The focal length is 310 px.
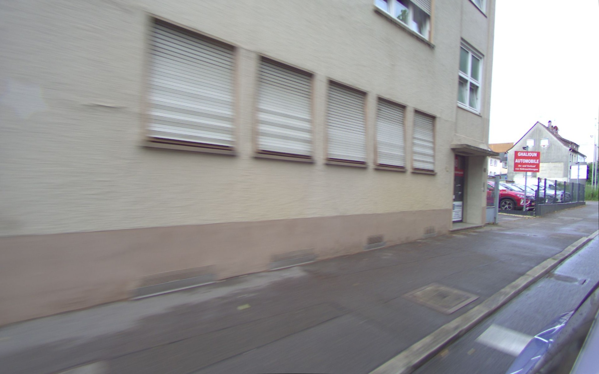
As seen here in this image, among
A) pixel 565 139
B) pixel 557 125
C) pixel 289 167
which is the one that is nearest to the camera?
pixel 289 167

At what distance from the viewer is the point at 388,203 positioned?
6.68 metres

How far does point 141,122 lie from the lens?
138 inches

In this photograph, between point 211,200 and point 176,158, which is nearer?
point 176,158

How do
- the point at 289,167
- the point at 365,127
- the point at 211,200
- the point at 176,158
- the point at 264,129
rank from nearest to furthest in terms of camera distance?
the point at 176,158, the point at 211,200, the point at 264,129, the point at 289,167, the point at 365,127

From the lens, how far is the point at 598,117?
118 feet

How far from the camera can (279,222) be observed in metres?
4.77

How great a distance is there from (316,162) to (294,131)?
2.18 feet

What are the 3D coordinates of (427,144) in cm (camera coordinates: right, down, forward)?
(330, -93, 772)

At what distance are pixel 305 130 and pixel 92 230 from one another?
3198 millimetres

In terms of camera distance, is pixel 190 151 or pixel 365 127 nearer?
pixel 190 151

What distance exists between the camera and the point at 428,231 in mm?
7868

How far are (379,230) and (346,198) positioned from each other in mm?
1260

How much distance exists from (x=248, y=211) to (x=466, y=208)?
28.8 feet

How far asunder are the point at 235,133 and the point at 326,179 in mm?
1896

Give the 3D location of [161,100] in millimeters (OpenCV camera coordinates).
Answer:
(-1568, -936, 3630)

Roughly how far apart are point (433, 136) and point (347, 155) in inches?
137

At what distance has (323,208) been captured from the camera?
213 inches

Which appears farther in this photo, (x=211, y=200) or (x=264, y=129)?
(x=264, y=129)

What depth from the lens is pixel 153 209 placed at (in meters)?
3.62

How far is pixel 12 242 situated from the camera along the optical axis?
2.82 m

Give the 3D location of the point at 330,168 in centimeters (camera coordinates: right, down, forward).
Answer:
(63, -25, 548)

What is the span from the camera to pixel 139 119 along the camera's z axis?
349cm
